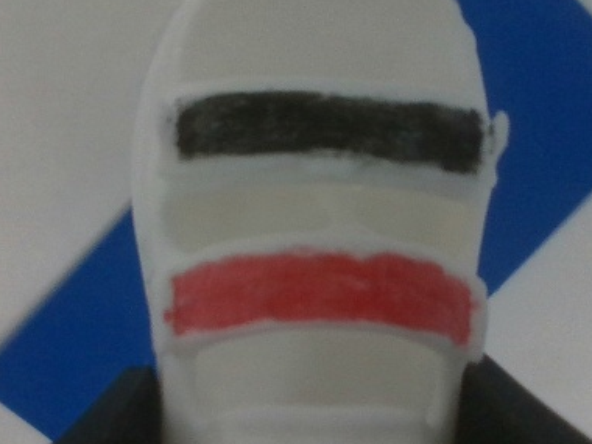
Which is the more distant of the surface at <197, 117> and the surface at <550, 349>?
surface at <550, 349>
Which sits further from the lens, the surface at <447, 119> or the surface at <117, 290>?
surface at <117, 290>
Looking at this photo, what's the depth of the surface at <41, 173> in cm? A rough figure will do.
20
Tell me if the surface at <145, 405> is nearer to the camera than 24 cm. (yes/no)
Yes
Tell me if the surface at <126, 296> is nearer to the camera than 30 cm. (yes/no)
Yes
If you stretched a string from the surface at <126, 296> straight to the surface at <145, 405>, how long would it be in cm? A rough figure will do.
11
